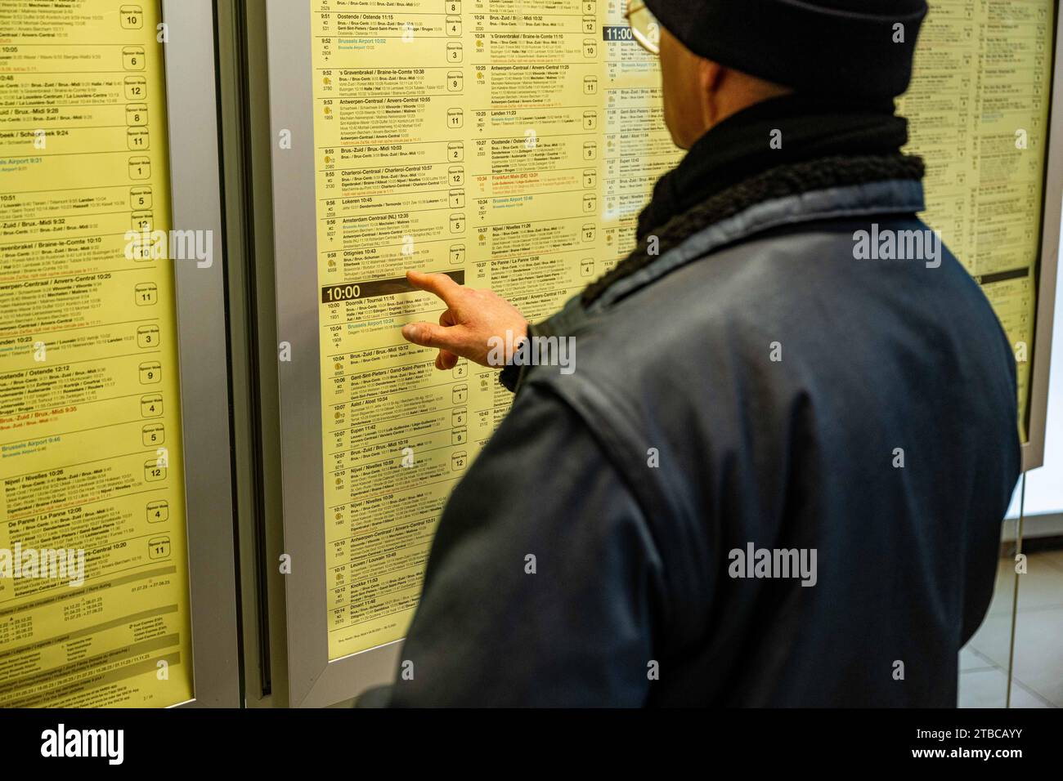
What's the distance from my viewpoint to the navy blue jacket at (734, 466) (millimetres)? 1264 mm from the camera.
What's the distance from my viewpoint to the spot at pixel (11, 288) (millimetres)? 1658 mm from the camera.
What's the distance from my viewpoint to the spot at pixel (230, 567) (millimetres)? 1891 mm from the camera.
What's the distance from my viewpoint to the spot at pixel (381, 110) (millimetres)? 1885 mm from the camera.
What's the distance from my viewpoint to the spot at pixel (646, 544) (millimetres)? 1239 mm from the camera.
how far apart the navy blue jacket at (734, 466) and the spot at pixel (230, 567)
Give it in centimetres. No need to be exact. Around 82 cm, point to point.
